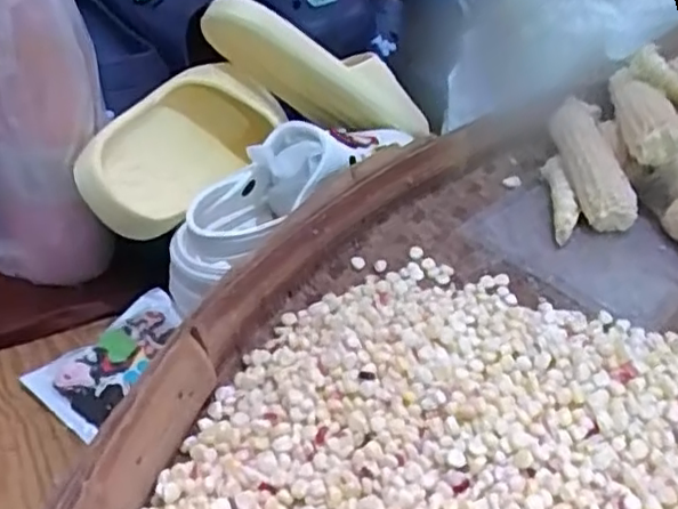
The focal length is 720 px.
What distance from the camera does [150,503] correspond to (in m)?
0.369

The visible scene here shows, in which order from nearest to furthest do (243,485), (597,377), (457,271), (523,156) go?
1. (243,485)
2. (597,377)
3. (457,271)
4. (523,156)

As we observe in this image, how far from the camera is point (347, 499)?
0.373m

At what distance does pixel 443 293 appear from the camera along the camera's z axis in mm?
502

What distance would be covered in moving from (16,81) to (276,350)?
22.2 cm

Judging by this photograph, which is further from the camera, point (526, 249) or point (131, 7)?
point (131, 7)

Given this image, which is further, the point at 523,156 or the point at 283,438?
the point at 523,156

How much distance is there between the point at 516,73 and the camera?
0.708 meters

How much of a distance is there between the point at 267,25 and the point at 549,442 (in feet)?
1.174

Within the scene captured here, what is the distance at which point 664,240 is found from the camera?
1.786ft

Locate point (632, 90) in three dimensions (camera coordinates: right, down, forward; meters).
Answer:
(0.241, -0.134, 0.590)

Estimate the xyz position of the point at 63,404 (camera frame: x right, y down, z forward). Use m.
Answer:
(-0.177, 0.097, 0.462)

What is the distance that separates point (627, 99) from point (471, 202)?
0.153 m

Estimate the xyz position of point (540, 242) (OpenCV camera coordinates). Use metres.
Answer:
(0.154, -0.009, 0.549)

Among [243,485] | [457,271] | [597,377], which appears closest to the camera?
[243,485]

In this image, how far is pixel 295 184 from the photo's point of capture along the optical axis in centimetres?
54.2

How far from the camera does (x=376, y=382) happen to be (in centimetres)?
42.2

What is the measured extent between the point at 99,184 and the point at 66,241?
0.254 feet

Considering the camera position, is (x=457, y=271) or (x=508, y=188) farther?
(x=508, y=188)

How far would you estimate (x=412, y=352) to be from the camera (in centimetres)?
43.9

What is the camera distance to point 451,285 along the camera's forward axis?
515 millimetres

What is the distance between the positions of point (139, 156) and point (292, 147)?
11.2cm

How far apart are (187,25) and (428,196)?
27.3 cm
